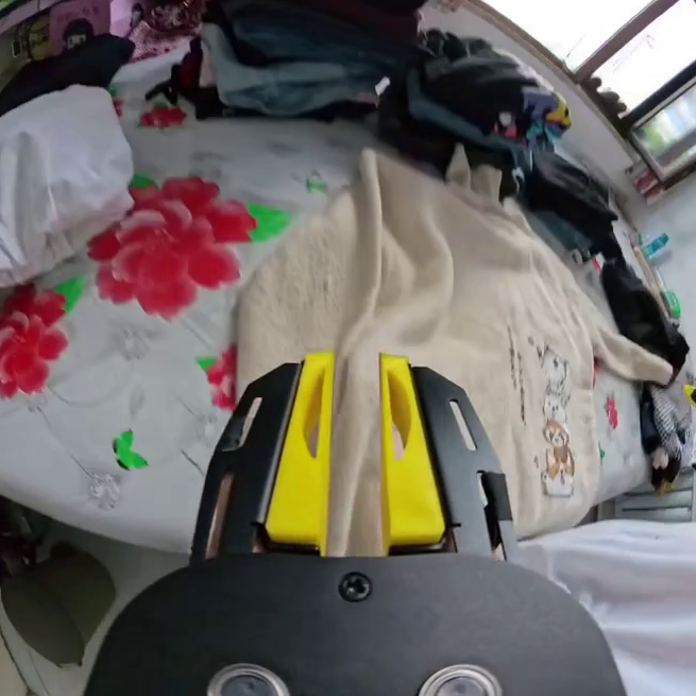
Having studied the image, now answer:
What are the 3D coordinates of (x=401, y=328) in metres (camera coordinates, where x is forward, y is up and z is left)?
(0.335, 0.022, -0.060)

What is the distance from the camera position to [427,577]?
0.150ft

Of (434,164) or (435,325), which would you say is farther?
(434,164)

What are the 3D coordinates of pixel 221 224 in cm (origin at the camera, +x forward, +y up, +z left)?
(32.8, 14.9, 15.4)

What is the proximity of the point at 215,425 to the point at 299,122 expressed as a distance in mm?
520

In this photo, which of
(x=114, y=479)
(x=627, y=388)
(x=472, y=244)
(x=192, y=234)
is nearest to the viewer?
(x=114, y=479)

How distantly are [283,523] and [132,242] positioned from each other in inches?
14.06

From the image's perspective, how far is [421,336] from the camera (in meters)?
0.348

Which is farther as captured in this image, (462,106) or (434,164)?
(434,164)

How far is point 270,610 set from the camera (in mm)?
40

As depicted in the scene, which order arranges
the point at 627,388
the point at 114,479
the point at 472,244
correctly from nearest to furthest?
the point at 114,479
the point at 472,244
the point at 627,388

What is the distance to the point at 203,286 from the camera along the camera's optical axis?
29.7 cm

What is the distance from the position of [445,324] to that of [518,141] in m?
0.433

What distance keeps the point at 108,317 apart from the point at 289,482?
0.298 metres

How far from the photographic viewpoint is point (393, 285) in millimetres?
363

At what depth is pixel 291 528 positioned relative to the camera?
61 millimetres

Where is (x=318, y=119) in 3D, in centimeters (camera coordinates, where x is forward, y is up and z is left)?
(47.5, 43.6, 6.1)

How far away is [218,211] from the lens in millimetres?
332

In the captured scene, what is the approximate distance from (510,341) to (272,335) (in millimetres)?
335

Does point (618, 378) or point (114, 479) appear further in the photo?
point (618, 378)

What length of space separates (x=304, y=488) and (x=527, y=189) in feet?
2.879

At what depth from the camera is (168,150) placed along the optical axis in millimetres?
335

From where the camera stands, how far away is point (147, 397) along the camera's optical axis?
240 mm
